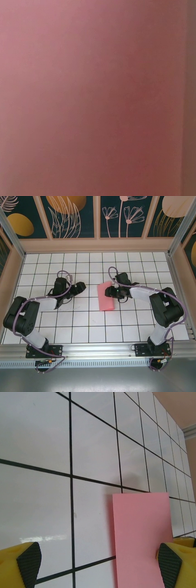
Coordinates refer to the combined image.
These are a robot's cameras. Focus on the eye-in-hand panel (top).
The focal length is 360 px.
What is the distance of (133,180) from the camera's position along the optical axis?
75 mm

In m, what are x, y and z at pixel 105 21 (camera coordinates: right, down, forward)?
(0.001, -0.015, 0.073)

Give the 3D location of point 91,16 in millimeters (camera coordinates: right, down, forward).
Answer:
(-1, -16, 74)

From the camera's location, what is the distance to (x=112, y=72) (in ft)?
0.241

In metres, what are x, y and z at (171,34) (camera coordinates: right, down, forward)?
(0.015, -0.013, 0.076)

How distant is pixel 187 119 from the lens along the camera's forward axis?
0.107m

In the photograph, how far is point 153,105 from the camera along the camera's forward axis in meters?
0.075

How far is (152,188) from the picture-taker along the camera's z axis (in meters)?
0.076

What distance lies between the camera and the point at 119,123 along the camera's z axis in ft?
0.242

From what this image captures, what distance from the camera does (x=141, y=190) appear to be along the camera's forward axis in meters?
0.076

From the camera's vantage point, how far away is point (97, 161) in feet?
0.246

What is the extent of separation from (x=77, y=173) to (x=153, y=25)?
34 millimetres

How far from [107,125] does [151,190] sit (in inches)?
0.68

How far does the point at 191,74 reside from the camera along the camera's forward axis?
0.108 meters
